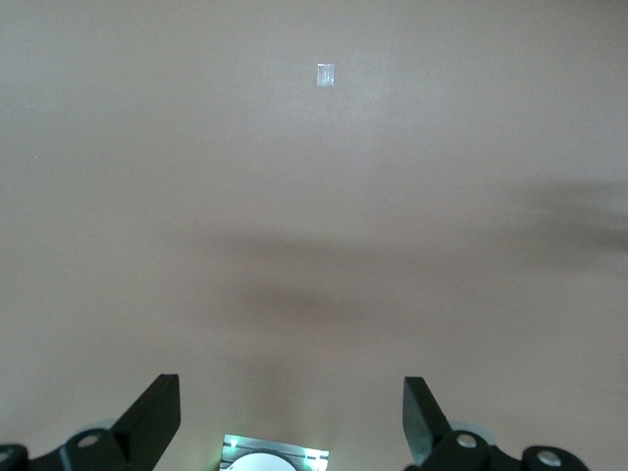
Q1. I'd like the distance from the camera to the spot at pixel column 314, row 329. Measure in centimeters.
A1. 65.0

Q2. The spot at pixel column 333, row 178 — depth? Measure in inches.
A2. 23.0

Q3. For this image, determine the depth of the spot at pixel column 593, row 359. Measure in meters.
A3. 0.634

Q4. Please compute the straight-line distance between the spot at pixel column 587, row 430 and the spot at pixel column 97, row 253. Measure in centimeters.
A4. 90.6

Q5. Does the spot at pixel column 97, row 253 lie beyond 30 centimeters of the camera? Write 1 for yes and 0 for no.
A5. 1

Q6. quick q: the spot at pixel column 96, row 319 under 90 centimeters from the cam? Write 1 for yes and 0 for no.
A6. 1

